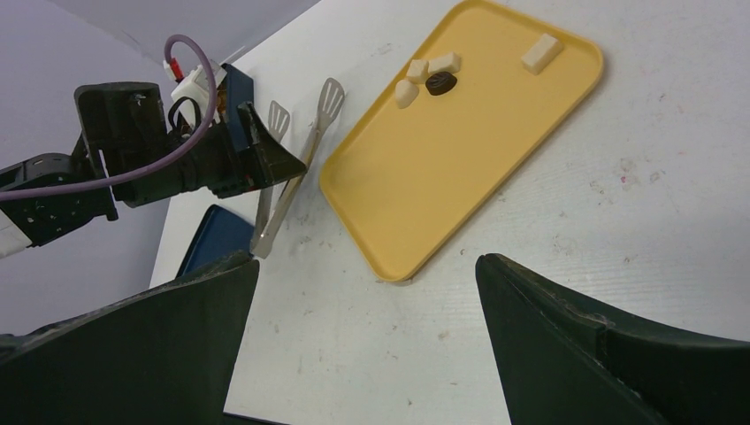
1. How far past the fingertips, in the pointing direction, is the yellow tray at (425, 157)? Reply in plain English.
Measured along the approach axis, the fingertips are short of the yellow tray at (425, 157) by 0.246 m.
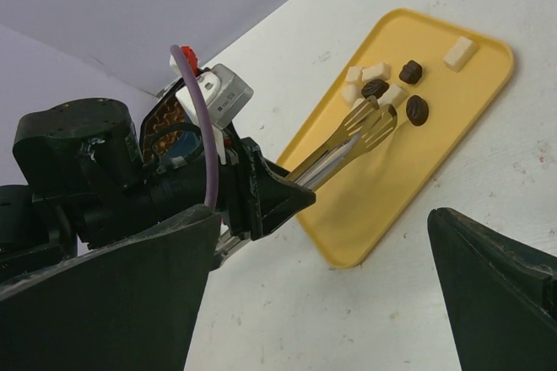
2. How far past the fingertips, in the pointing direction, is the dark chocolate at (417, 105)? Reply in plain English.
Measured along the approach axis, the fingertips are short of the dark chocolate at (417, 105) by 0.238 m.
